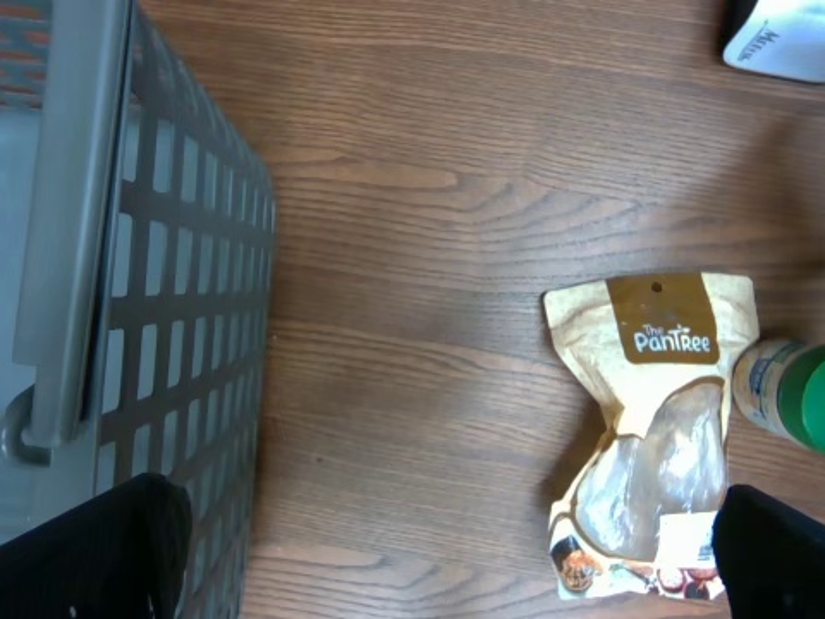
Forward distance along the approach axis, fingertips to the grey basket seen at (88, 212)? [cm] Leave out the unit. 5.3
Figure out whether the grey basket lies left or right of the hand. left
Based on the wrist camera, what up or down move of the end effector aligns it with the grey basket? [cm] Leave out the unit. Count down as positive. -3.7
